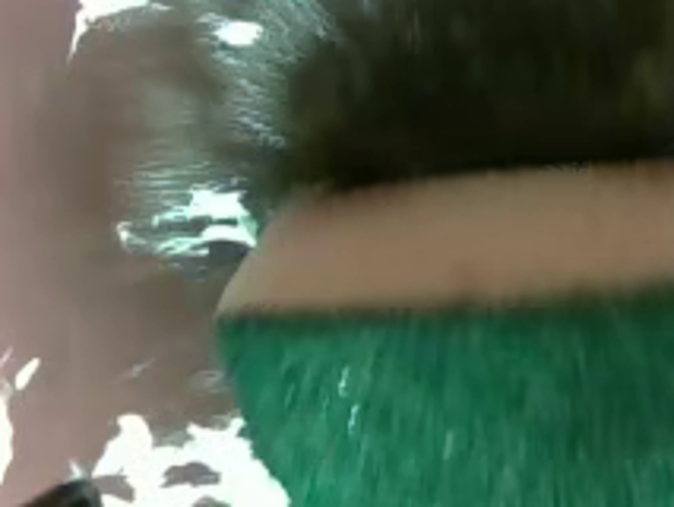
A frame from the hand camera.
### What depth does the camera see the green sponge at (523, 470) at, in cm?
about 8.8 cm

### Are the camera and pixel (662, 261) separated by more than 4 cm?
yes

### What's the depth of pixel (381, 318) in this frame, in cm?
about 8.6 cm

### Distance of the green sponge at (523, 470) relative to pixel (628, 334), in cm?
about 1.5 cm

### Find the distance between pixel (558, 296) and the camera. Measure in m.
about 0.082 m

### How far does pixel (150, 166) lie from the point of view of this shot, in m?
about 0.115 m

